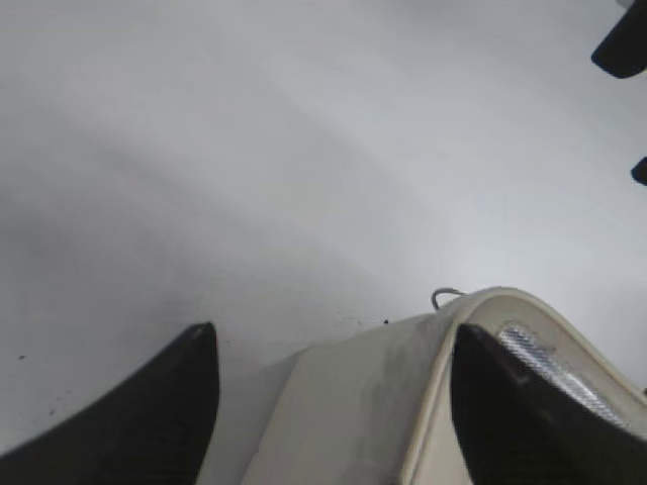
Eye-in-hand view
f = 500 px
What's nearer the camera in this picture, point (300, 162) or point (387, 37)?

point (300, 162)

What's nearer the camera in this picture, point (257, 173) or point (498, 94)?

point (257, 173)

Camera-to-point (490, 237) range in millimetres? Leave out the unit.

374

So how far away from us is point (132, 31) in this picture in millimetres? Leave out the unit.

328

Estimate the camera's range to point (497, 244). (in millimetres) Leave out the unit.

375

